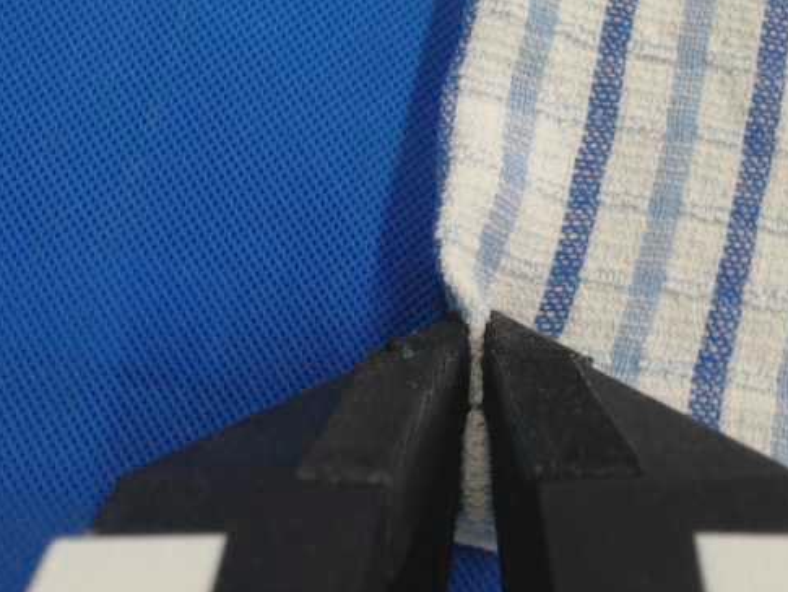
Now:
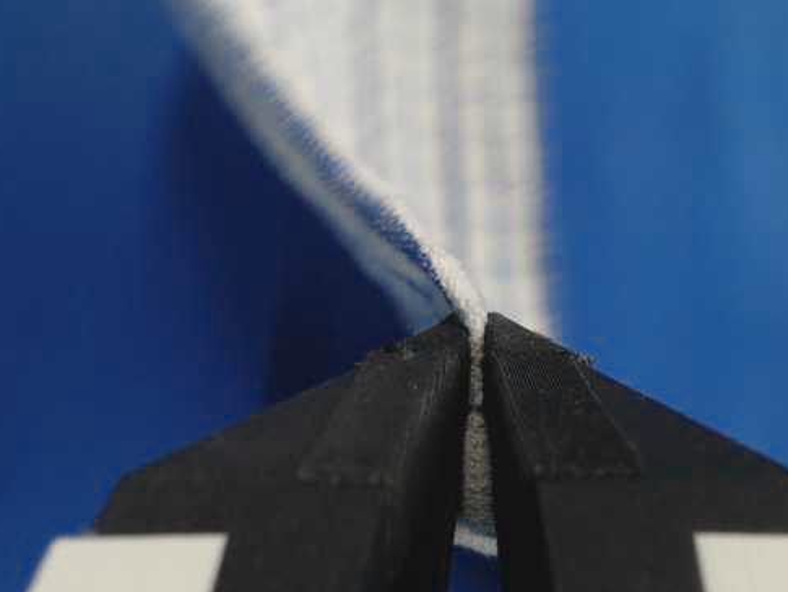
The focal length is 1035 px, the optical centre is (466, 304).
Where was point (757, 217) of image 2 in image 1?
out of view
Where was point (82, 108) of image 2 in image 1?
out of view
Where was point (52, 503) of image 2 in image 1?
[305, 253]
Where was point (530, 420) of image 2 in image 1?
on the gripper
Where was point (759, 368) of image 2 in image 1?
out of view
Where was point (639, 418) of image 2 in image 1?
on the gripper
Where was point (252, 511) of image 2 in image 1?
on the gripper
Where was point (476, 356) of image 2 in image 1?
moved
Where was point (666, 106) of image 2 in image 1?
out of view
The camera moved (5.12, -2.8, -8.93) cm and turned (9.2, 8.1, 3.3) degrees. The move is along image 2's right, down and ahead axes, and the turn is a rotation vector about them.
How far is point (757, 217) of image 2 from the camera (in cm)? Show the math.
Match in image 1: out of view, so can't triangulate
Depth ~ 31.7 cm
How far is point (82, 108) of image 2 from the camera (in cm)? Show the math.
Match in image 1: out of view, so can't triangulate
Depth ~ 27.9 cm
